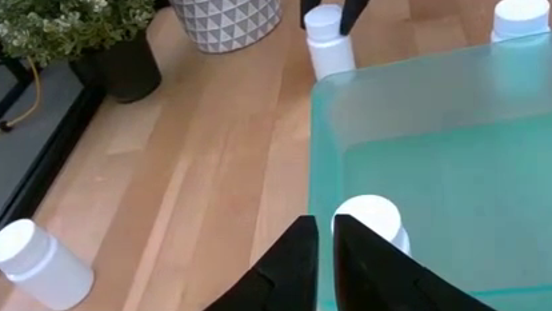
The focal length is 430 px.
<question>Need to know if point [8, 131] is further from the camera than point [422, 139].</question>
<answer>Yes.</answer>
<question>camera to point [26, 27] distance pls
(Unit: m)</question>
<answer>0.411 metres.</answer>
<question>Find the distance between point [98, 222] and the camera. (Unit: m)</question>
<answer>0.393 metres.</answer>
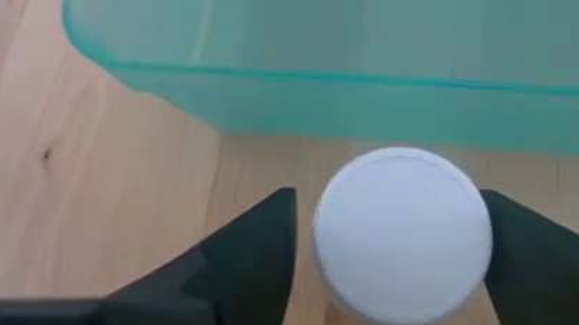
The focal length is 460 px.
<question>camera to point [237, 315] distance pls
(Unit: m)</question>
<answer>0.066 metres.</answer>
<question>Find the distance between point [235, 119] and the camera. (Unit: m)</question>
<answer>0.156 metres.</answer>
